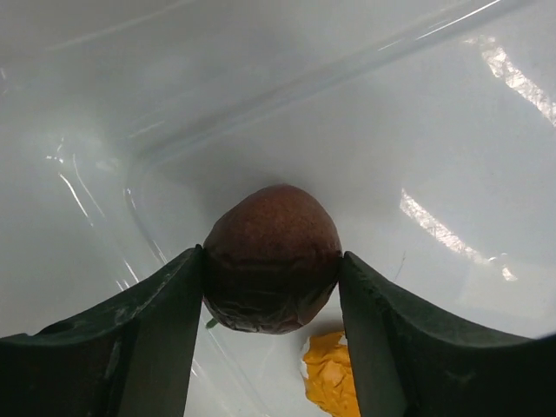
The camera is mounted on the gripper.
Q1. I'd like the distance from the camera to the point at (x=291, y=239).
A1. 13.0 centimetres.

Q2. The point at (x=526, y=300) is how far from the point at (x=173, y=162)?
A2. 17.1 centimetres.

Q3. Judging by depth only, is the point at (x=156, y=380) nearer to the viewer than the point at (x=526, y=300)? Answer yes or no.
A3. Yes.

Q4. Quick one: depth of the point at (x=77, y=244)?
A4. 19.7 centimetres.

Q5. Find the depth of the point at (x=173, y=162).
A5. 16.8 centimetres.

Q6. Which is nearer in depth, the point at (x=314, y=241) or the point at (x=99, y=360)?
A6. The point at (x=99, y=360).

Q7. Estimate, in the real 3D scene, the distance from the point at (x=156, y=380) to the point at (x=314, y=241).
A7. 6.7 centimetres.

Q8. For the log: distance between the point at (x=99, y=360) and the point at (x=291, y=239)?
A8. 7.7 centimetres.

